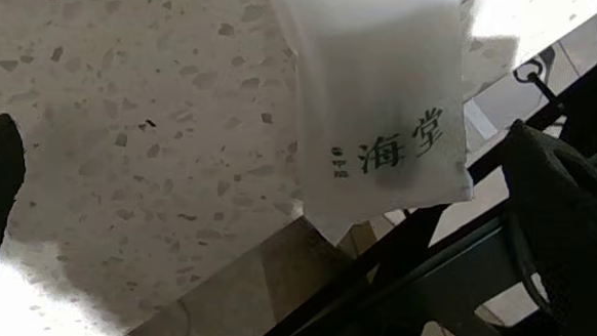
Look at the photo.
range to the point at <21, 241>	151 mm.
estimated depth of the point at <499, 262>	313 mm.
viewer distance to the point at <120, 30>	123 mm.
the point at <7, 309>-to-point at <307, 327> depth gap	169 mm.
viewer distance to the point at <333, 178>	136 mm.
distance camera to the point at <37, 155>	137 mm.
